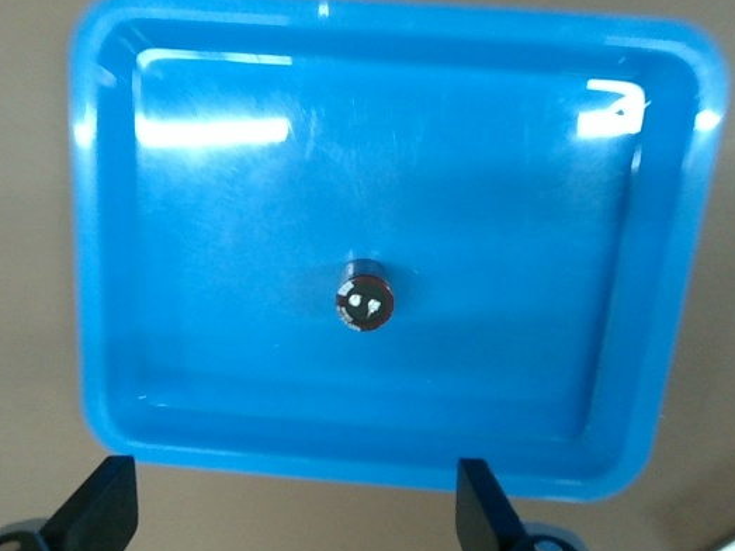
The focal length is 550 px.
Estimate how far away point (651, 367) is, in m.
0.30
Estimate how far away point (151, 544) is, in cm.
37.3
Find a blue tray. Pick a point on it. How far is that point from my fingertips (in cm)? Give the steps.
Where the fingertips would meet: at (296, 488), depth ≈ 16.4 cm
Blue tray: at (515, 160), depth ≈ 30.8 cm
Forward = object depth − fingertip depth = 30.8 − 16.4 = 14.4 cm
Right of the fingertips ≈ 11.5 cm
Down from the fingertips ≈ -13.1 cm
Total distance = √(forward² + right² + down²) = √(14.4² + 11.5² + (-13.1)²) = 22.6 cm
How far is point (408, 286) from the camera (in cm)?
32.6
